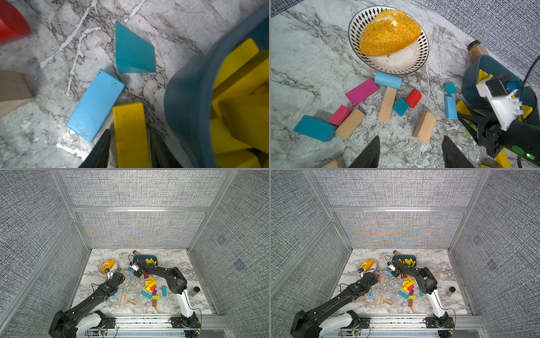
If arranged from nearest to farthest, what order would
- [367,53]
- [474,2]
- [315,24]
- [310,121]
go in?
[310,121] < [367,53] < [315,24] < [474,2]

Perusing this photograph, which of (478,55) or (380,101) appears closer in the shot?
(380,101)

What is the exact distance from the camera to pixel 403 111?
0.220m

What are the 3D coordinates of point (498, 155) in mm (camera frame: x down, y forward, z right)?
(181, 247, 252)

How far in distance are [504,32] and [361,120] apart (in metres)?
0.597

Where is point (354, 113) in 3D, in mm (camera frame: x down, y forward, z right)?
(54, 195, -100)

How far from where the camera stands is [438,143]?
0.230 m

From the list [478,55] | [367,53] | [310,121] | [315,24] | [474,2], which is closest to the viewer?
[310,121]

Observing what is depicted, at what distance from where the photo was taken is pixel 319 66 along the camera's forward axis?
0.219 metres

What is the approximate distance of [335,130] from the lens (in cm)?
17.9

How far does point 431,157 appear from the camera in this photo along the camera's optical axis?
0.216 meters

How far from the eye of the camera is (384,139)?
0.205 meters

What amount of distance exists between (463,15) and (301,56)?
0.548 metres

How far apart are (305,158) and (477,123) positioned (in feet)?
1.053

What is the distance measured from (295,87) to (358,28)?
0.173 m

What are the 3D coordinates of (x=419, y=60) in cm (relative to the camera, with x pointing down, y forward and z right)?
(-5.9, 26.4, 4.0)

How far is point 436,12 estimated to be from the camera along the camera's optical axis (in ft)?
1.402

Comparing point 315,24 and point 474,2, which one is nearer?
point 315,24

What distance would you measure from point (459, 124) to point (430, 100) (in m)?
0.102

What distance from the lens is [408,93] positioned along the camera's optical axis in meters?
0.253

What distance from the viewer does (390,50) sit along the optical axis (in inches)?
8.85

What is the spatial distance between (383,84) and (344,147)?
0.133m

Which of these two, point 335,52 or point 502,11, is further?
point 502,11
